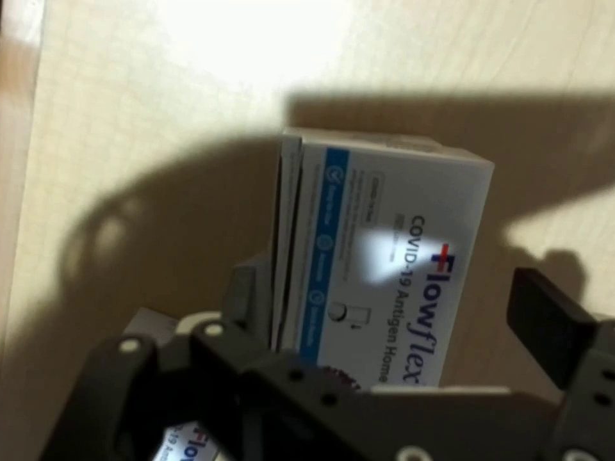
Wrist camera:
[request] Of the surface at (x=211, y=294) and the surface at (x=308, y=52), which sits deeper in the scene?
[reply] surface at (x=211, y=294)
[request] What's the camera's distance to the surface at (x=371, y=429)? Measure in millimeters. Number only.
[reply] 75
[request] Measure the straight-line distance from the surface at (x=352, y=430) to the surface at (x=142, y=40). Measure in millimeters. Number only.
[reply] 190
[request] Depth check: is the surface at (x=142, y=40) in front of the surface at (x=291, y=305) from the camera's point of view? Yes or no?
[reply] No
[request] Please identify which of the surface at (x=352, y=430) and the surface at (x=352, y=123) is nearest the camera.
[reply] surface at (x=352, y=430)
